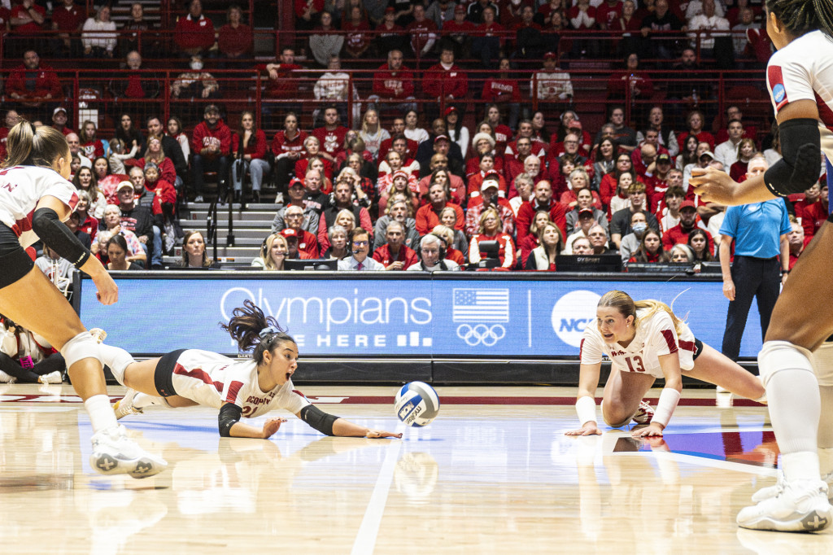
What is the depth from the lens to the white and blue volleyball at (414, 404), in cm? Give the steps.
Edge pixels: (416, 381), (416, 427)
True size across the line of sight ≈ 29.8 cm
Size in pixels = 427 − 381 = 46 px
Focal length ≈ 850 px
Distance = focal length × true size ÷ size in pixels = 850 × 29.8 ÷ 46 = 550.7 cm
